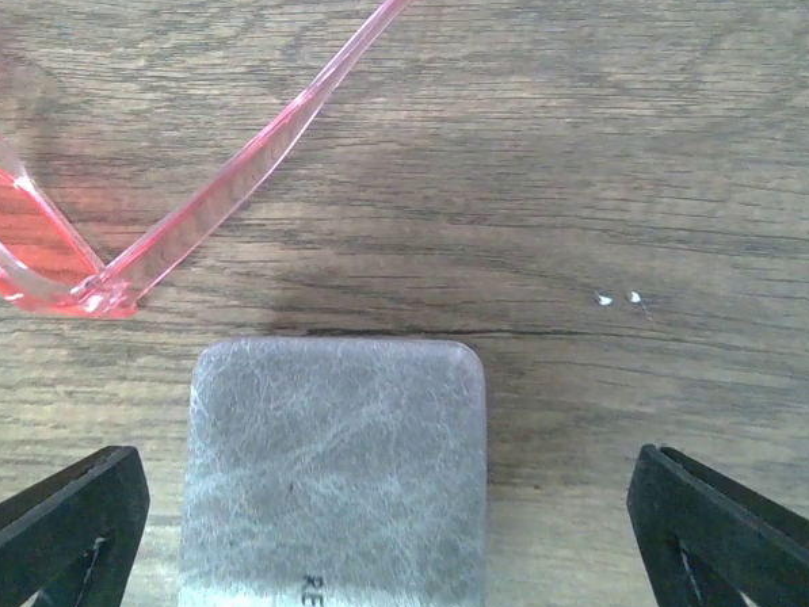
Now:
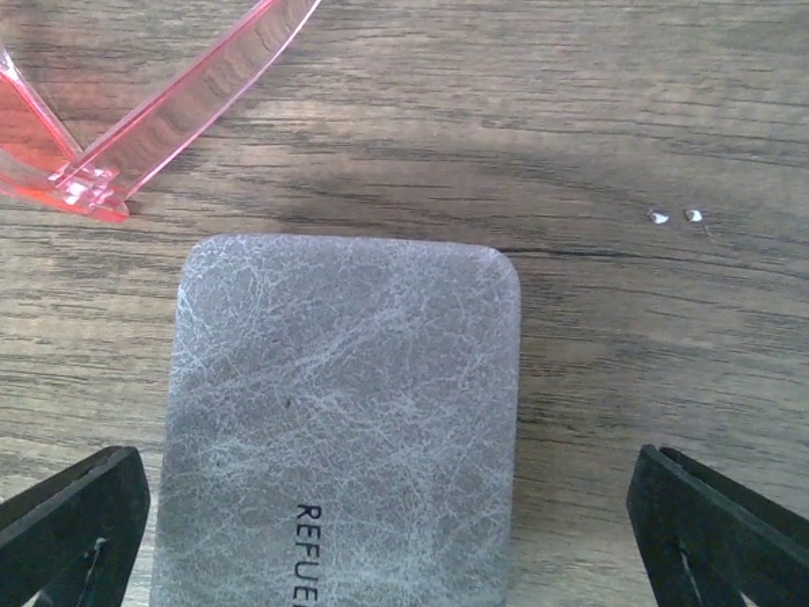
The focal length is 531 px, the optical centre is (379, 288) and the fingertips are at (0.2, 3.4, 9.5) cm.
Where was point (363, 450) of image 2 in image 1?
[357, 526]
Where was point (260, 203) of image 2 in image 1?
[255, 295]
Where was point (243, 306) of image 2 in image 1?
[249, 404]
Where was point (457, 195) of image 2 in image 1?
[429, 284]
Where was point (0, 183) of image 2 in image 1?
[32, 304]
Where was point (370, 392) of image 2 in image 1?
[361, 476]
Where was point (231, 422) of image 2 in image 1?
[241, 505]
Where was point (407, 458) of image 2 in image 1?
[395, 531]
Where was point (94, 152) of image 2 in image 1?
[113, 270]
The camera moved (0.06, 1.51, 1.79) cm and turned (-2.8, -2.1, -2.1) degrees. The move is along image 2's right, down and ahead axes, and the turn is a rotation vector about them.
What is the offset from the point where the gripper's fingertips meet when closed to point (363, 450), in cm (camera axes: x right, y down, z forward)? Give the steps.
In image 1: (357, 526)
Lens distortion: small
With the camera's turn undone = (357, 526) rotated by (2.8, 2.1, 2.1) degrees = (369, 495)
Disparity in y = 495 - 450 = 45 px
Pixels from centre = 495 - 288 = 207 px
Depth = (focal length * move down - pixels from centre * move ahead) / disparity = (531 * 1.51 - 207 * 1.79) / 45 = (801.81 - 370.53) / 45 = 431.28 / 45 = 9.6 cm
Right of the camera = (x - centre x) * depth / focal length = (363 - 379) * 9.6 / 531 = -0.3 cm
Down from the camera = (y - centre y) * depth / focal length = (450 - 288) * 9.6 / 531 = 2.9 cm
From the fingertips = (right, down, depth) - fingertips = (-0.3, 2.9, 9.6) - (0.2, 3.4, 9.5) = (-0.5, -0.5, 0.1) cm
Would closing now pinch that exact spot? yes
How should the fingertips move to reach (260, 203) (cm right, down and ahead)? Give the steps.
In image 1: (255, 295)
Lens distortion: small
With the camera's turn undone = (255, 295) rotated by (2.8, 2.1, 2.1) degrees = (276, 265)
Disparity in y = 265 - 203 = 62 px
Pixels from centre = 265 - 288 = -23 px
Depth = (focal length * move down - pixels from centre * move ahead) / disparity = (531 * 1.51 - (-23) * 1.79) / 62 = (801.81 - (-41.17)) / 62 = 842.98 / 62 = 13.6 cm
Right of the camera = (x - centre x) * depth / focal length = (260 - 379) * 13.6 / 531 = -3.0 cm
Down from the camera = (y - centre y) * depth / focal length = (203 - 288) * 13.6 / 531 = -2.2 cm
From the fingertips = (right, down, depth) - fingertips = (-3.0, -2.2, 13.6) - (0.2, 3.4, 9.5) = (-3.2, -5.6, 4.1) cm
Would closing now pinch that exact spot? no
